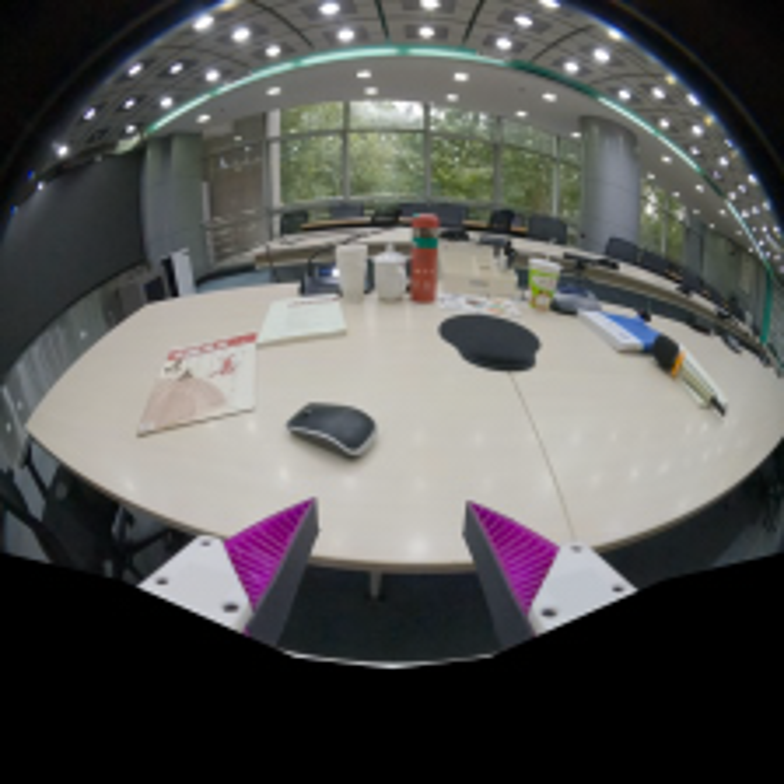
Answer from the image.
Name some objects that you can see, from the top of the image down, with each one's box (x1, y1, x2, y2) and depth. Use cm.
1. black office chair: [371, 203, 402, 228], 263.1 cm
2. black office chair: [329, 203, 364, 220], 392.7 cm
3. black office chair: [280, 210, 308, 234], 411.9 cm
4. black office chair: [486, 210, 514, 234], 275.3 cm
5. red bottle: [410, 214, 441, 301], 64.2 cm
6. black office chair: [525, 214, 567, 245], 278.3 cm
7. black office chair: [606, 238, 640, 266], 267.6 cm
8. white cup: [336, 245, 368, 301], 67.7 cm
9. white ceramic mug: [374, 245, 406, 301], 69.2 cm
10. green and white cup: [528, 259, 560, 312], 66.3 cm
11. white notebook: [256, 294, 346, 346], 64.9 cm
12. black mouse pad: [441, 315, 539, 371], 55.6 cm
13. magazine: [136, 332, 256, 434], 46.2 cm
14. black computer mouse: [287, 402, 378, 458], 33.7 cm

